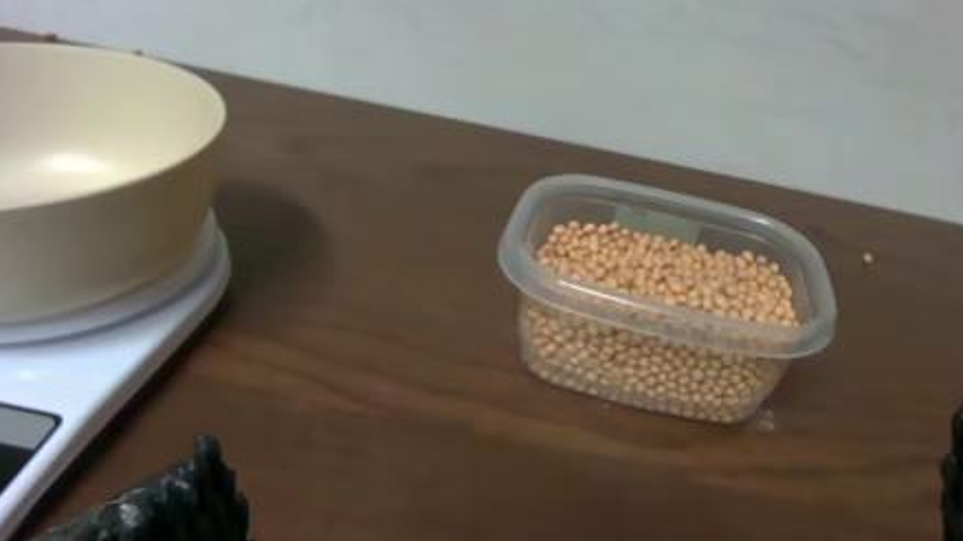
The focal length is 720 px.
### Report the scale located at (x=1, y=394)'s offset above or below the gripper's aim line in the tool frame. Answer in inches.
Down by 3.6 inches.

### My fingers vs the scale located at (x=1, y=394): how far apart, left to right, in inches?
Left by 8.6 inches.

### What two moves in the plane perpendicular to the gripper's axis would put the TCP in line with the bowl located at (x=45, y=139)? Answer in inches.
Left by 10.6 inches and down by 1.1 inches.

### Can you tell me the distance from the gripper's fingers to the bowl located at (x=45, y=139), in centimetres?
38.5 centimetres.

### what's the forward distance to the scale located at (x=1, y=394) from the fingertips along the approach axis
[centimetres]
14.7 centimetres.

